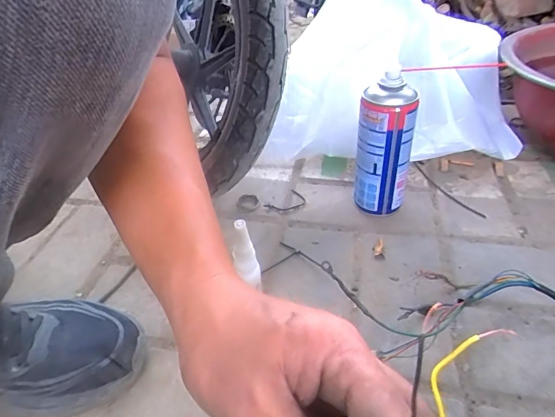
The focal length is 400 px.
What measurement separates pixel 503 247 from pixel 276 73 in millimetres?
321

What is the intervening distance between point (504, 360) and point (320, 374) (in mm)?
272

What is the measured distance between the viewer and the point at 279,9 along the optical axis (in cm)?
41.3

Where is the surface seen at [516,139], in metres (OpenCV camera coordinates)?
(0.366, -0.106, 0.616)

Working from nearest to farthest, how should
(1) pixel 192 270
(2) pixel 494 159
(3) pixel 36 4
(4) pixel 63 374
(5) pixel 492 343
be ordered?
1. (3) pixel 36 4
2. (1) pixel 192 270
3. (4) pixel 63 374
4. (5) pixel 492 343
5. (2) pixel 494 159

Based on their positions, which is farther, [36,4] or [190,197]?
[190,197]

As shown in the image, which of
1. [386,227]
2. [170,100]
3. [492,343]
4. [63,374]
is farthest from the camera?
[386,227]

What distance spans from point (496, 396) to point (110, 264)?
42.9 centimetres

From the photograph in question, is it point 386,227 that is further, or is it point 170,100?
point 386,227

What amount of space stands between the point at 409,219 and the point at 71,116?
453mm

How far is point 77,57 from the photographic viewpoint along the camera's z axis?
13.6 cm

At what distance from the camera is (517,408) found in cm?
32.6

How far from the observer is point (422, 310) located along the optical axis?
406 mm

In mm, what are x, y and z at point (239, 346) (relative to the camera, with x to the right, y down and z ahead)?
(-16, 57, 168)

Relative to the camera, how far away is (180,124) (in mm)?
290

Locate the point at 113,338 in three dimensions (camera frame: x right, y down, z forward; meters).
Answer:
(-0.144, 0.114, 0.356)

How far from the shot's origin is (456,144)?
22.91 inches

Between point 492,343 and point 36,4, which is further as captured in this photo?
point 492,343

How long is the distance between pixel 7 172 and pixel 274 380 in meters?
0.136

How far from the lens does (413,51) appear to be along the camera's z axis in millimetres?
642

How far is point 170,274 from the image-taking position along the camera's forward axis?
210 mm

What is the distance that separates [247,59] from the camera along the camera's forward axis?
1.354 feet

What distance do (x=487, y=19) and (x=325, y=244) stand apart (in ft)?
3.492
